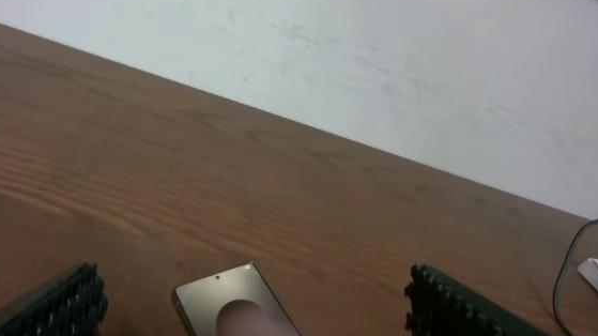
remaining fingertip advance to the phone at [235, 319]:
11.0cm
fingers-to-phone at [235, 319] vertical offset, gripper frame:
down 14.8cm
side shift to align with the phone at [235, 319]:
left 2.1cm
